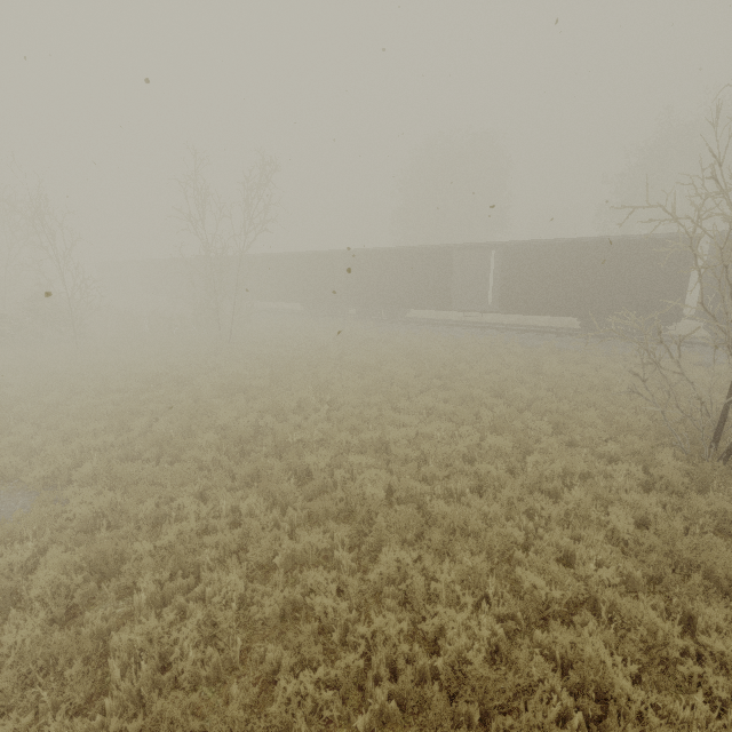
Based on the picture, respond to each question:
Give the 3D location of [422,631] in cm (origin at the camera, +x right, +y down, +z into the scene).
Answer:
(74, 349, 481)

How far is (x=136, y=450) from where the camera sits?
30.8ft

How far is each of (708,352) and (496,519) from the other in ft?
52.8

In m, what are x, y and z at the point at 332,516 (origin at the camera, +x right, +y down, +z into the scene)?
(-0.59, 2.65, 6.45)

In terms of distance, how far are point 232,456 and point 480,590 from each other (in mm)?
6164

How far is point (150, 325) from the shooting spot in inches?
969

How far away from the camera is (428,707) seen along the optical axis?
3705 mm

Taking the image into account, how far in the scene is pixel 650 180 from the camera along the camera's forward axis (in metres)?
30.0

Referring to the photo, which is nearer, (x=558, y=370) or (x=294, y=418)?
(x=294, y=418)

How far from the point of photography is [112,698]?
4.14 m

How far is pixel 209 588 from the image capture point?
5176 millimetres

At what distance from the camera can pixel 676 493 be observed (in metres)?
7.26

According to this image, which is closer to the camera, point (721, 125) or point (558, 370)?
point (558, 370)

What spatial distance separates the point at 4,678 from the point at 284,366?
40.9 feet

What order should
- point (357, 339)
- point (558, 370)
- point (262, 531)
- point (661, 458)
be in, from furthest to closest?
point (357, 339)
point (558, 370)
point (661, 458)
point (262, 531)

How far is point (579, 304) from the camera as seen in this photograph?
18.3m

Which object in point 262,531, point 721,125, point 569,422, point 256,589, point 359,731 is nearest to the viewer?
point 359,731

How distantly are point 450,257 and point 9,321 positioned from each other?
25.7m

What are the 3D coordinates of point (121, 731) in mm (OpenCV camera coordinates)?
(-2566, 3840, 3846)

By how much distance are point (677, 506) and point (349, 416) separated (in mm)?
7043

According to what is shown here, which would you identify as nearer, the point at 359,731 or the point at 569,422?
the point at 359,731

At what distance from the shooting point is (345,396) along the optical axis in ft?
38.1
